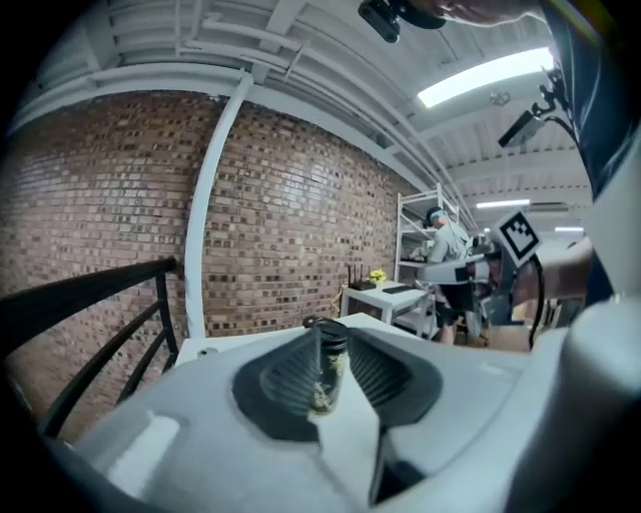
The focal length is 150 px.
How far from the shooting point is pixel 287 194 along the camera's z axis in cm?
116.1

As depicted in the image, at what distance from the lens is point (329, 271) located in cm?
139.3

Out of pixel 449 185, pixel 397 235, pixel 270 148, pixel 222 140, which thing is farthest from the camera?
pixel 449 185

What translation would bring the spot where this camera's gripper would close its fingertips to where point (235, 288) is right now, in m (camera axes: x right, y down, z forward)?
(-0.651, 0.192, 0.867)

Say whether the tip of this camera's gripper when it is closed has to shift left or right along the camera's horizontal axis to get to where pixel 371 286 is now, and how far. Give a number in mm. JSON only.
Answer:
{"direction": "right", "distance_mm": 416}

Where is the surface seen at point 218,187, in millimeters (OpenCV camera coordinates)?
(-749, -465, 882)

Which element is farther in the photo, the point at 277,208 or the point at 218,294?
the point at 277,208

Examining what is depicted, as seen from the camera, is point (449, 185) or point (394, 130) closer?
point (394, 130)

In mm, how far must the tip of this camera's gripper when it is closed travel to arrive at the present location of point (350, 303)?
1433

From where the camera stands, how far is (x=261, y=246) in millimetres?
1074

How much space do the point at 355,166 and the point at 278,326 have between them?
1.764 m

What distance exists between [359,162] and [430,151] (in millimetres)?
1104

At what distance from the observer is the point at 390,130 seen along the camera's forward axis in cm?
138.8

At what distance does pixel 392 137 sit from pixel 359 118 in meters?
0.570

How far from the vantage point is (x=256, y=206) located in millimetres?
1039

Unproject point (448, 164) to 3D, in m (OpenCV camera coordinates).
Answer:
(2.422, -1.762, 2.225)

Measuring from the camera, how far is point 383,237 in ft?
5.906

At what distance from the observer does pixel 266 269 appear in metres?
1.097

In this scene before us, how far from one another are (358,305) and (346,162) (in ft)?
4.988

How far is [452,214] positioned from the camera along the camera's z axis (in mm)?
1894

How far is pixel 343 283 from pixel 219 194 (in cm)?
129.8

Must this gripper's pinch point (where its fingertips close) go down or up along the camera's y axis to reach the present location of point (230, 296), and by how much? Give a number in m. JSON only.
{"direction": "down", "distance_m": 0.249}

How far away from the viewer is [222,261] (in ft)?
3.039

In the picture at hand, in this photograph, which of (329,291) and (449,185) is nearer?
(329,291)

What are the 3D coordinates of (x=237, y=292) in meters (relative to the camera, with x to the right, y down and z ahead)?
(-0.632, 0.276, 0.983)

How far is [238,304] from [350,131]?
2068 millimetres

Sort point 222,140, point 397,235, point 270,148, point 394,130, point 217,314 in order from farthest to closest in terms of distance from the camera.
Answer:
point 397,235 > point 394,130 > point 270,148 > point 217,314 > point 222,140
